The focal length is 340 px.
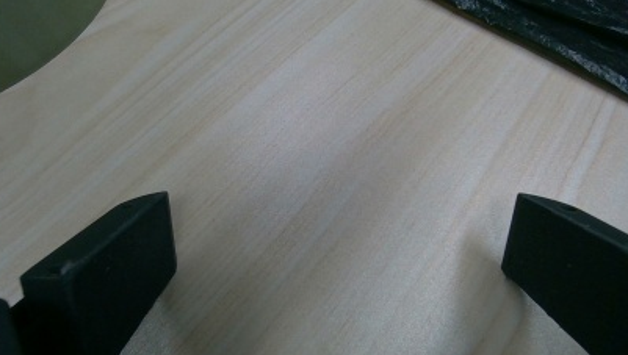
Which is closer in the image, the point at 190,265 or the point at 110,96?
the point at 190,265

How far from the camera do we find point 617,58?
135 mm

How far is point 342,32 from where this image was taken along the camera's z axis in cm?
14.0

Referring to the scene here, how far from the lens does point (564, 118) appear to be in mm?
123

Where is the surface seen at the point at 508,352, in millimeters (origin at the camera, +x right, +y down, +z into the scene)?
(50, 46, 88)

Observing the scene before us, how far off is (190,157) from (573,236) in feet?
0.344

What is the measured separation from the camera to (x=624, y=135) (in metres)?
0.120

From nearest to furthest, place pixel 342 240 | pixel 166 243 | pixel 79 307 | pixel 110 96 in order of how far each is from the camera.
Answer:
pixel 79 307 → pixel 166 243 → pixel 342 240 → pixel 110 96

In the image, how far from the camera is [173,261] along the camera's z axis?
9.0 centimetres

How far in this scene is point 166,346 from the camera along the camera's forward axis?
86mm

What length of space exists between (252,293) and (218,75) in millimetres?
81

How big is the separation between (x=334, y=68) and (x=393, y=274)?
79mm

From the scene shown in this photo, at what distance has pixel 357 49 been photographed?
5.35 inches

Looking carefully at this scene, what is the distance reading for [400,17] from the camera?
0.145 m

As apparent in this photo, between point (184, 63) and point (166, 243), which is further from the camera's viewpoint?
point (184, 63)

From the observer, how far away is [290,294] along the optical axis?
0.305 ft

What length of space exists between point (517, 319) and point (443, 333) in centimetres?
2.1

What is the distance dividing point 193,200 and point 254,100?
43 mm

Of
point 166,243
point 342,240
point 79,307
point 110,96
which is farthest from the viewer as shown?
point 110,96

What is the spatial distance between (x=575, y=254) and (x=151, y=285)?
89 millimetres

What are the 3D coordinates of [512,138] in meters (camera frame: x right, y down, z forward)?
(0.069, -0.014, 0.118)

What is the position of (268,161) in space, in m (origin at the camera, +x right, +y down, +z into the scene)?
(-0.015, -0.005, 0.112)
